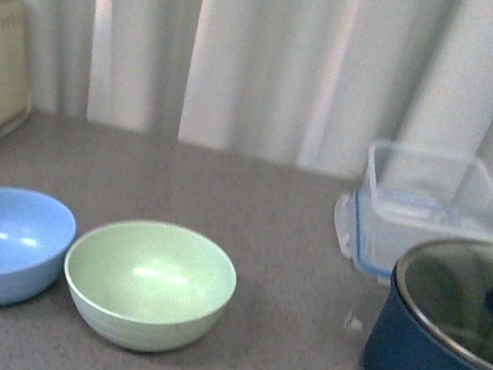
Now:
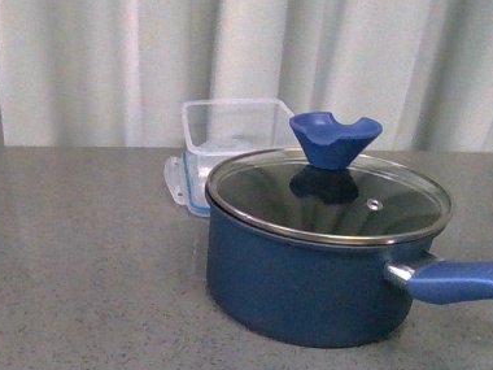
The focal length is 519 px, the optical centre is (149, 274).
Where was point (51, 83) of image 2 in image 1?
[238, 90]
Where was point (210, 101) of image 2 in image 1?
[401, 143]
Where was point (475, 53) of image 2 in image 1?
out of view
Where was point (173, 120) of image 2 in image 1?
[353, 150]
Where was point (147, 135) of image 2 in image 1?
[321, 159]
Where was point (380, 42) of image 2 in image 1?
out of view
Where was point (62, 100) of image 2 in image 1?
[245, 107]
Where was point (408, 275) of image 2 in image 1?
out of view
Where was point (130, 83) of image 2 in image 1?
[319, 105]
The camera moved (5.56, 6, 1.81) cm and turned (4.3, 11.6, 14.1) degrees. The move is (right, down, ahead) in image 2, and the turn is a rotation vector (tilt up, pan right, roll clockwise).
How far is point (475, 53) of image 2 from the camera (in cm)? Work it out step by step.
Match in image 1: out of view, so can't triangulate
Depth by eye ≈ 69.9 cm
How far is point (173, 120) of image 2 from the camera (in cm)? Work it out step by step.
Match in image 1: (353, 150)
Lens distortion: small
Without the rotation = (353, 150) rotated by (-4.3, -11.6, -14.1) degrees = (209, 165)
Shift in y = 165 − 120 = 45 px
Pixels from centre = 165 − 274 = -109 px
Depth = (focal length × move down − pixels from centre × move ahead) ÷ shift = (519 × 6 − (-109) × 1.81) ÷ 45 = (3114 − (-197.29)) ÷ 45 = 3311.29 ÷ 45 = 73.6 cm
